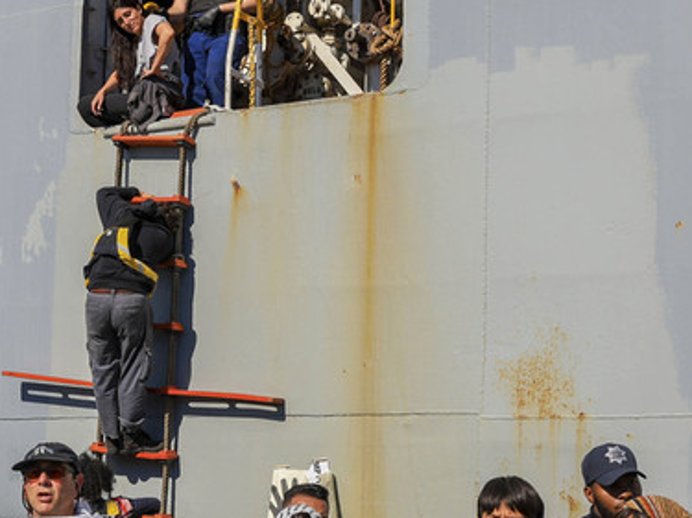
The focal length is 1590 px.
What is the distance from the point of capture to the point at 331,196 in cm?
895

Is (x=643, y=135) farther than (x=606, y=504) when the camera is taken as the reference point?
Yes

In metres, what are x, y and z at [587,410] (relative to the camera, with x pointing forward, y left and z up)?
(7.98, -1.20, -0.75)

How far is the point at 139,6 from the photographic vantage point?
10026 mm

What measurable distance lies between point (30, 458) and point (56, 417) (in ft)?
9.43

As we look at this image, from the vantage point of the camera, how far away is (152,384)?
9.11 meters

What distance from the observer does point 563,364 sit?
319 inches

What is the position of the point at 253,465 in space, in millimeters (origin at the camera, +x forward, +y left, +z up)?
(8841, 515, -1153)

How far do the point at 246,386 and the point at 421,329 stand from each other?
113cm

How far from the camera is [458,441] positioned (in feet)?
27.2

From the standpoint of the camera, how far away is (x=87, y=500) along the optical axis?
7.75m

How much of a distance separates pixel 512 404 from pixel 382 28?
313 cm

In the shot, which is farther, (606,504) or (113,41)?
(113,41)

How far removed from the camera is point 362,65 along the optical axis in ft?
33.9

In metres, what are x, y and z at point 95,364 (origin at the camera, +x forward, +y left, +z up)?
(9.01, 1.43, -0.60)

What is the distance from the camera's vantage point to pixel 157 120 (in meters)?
9.51

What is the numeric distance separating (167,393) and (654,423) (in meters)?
2.84

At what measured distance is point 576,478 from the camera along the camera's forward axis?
313 inches

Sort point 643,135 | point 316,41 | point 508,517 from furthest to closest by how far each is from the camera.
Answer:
point 316,41 > point 643,135 > point 508,517

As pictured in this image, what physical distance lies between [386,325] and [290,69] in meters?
2.44

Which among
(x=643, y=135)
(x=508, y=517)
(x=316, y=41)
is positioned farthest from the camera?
(x=316, y=41)

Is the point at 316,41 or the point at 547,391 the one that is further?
the point at 316,41

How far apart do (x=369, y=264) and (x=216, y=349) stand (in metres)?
1.07
